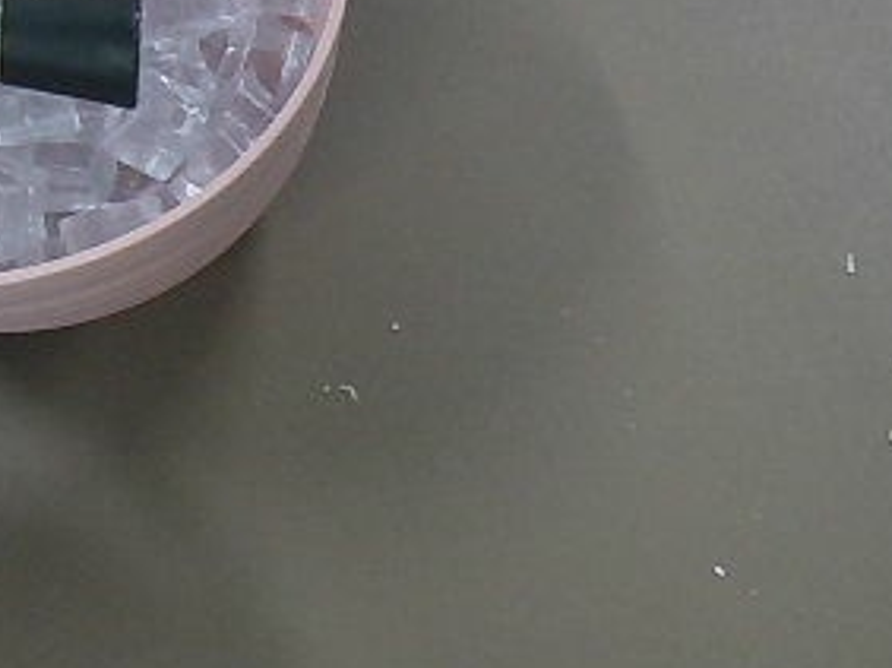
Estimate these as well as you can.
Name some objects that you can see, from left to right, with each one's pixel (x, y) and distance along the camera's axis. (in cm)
1. clear plastic ice cube: [74, 175], 41.7 cm
2. clear plastic ice cube: [86, 229], 40.1 cm

